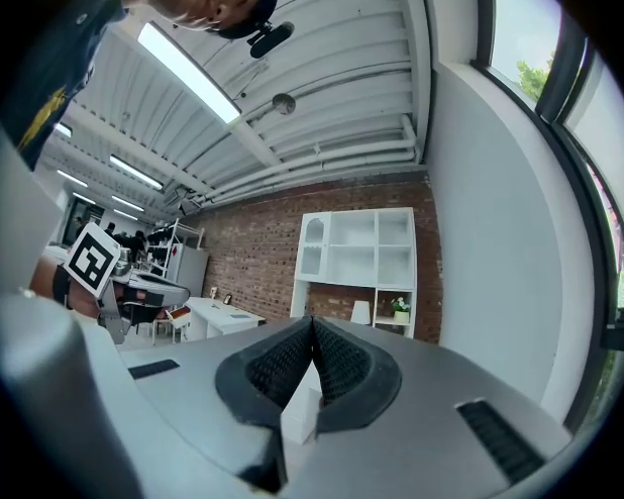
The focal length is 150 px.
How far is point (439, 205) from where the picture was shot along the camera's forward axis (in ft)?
3.790

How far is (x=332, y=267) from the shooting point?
1.418 m

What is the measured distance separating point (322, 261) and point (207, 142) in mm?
2377

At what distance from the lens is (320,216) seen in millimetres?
1420

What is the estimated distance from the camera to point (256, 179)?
2.104 m

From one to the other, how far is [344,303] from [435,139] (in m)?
1.782

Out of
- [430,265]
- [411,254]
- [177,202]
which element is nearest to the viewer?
[411,254]

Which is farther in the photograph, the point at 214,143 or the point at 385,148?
the point at 214,143

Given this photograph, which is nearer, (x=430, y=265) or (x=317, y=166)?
(x=430, y=265)

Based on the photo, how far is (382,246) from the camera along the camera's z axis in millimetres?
1143

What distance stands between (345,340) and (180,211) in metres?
5.068

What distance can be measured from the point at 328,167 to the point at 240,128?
1113 millimetres

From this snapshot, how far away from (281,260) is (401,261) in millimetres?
1350

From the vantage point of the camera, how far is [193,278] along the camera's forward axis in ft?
7.568

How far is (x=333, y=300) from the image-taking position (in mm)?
1494

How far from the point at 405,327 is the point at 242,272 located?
2.110 m

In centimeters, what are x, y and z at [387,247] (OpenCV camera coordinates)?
(60.6, -1.0, 115.7)

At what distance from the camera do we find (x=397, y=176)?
1509 mm

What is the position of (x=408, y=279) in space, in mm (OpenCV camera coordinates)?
(784, 248, 1115)

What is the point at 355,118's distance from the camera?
4.200 feet

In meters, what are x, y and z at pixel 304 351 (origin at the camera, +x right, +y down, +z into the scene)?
(-0.005, 0.067, 0.091)

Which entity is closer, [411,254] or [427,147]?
[411,254]

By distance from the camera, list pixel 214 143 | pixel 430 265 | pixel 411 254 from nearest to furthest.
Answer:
pixel 411 254, pixel 430 265, pixel 214 143
